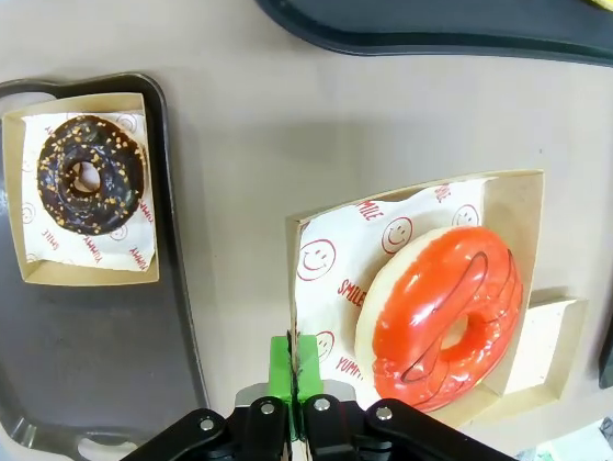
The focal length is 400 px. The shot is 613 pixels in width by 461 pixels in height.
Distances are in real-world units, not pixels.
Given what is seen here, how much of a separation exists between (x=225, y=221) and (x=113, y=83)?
14.3 cm

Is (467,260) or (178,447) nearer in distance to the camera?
(178,447)

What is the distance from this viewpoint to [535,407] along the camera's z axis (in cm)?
38.5

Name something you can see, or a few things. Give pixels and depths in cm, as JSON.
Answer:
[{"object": "flimsy box", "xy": [522, 214], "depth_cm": 16.7}]

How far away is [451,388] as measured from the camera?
173mm

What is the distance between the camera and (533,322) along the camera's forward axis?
14.90 inches

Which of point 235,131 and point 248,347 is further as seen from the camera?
point 248,347

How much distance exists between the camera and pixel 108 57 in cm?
27.6

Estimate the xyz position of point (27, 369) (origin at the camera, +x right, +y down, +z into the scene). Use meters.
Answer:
(-0.308, 0.152, 0.343)

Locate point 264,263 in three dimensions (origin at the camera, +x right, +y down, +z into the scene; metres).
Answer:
(-0.035, 0.028, 0.335)

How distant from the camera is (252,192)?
0.317 m

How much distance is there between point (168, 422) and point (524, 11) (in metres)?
0.541

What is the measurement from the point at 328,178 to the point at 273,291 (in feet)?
0.355

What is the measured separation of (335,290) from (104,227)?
0.211 metres

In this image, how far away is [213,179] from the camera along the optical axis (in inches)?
12.27

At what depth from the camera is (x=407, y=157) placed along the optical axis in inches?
12.57

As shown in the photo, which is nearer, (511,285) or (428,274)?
(428,274)

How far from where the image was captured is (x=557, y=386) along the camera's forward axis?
1.277 ft
